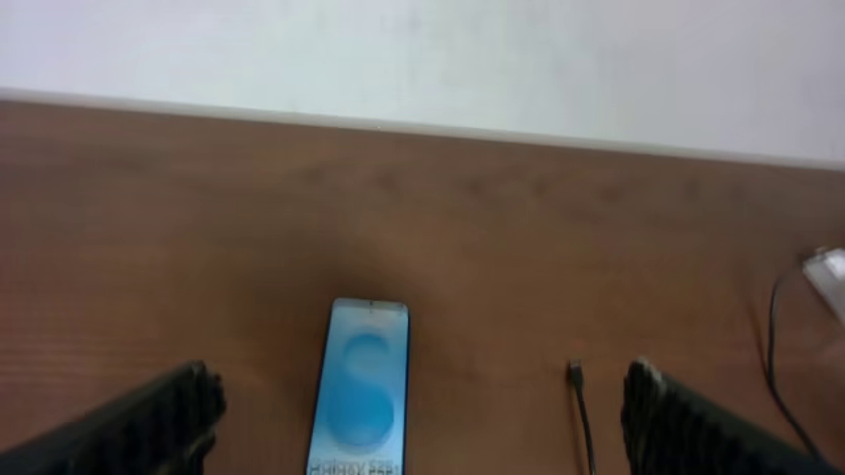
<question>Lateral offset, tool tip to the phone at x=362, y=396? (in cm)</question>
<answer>left 5.3</answer>
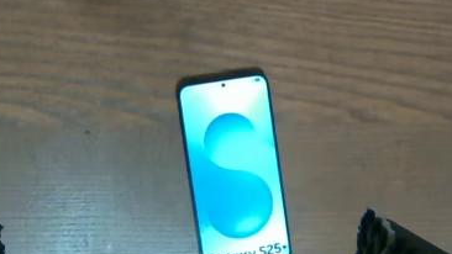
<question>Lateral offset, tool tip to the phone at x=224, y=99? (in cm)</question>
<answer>right 3.3</answer>
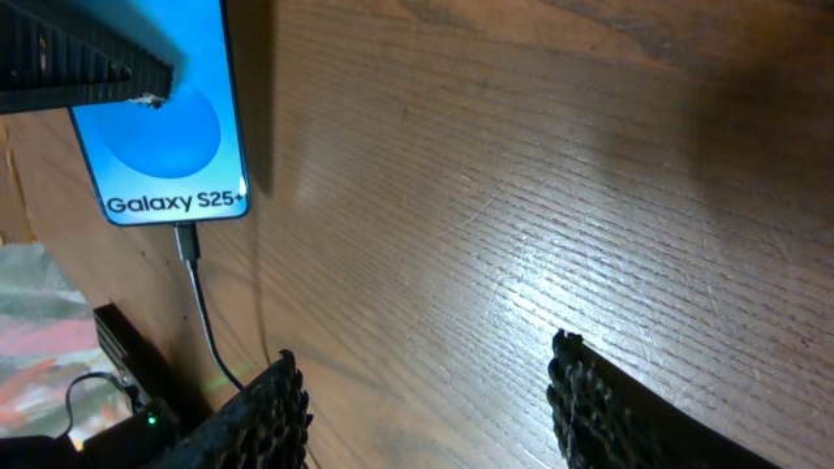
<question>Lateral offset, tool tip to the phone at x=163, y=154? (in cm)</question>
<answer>left 12.8</answer>
